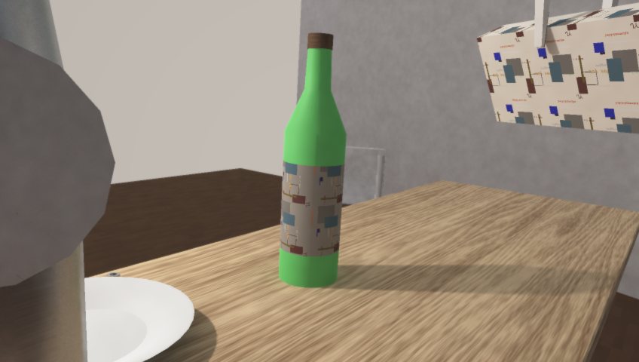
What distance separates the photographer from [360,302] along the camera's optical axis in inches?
21.24

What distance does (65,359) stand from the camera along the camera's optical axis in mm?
225

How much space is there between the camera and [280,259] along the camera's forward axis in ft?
1.940

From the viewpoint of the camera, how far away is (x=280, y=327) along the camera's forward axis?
0.473 m

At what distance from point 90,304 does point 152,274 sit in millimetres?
107

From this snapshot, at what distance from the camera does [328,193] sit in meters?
0.556

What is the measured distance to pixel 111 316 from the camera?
0.468 meters

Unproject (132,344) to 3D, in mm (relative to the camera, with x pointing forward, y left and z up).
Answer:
(420, 167, -146)

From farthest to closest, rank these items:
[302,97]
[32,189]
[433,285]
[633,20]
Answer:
[433,285] > [302,97] > [633,20] > [32,189]

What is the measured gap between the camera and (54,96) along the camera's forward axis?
0.588 feet

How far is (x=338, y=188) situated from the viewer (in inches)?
22.34

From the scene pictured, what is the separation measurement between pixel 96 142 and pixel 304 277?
0.410m

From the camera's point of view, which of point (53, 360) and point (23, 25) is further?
point (53, 360)

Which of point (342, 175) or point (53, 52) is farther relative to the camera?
point (342, 175)

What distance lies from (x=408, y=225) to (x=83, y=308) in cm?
70.0

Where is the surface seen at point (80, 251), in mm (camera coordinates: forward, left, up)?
(235, 120, -35)

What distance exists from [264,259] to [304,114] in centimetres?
22.8

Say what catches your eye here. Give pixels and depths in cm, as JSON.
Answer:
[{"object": "bottle", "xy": [313, 177], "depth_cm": 54.8}]
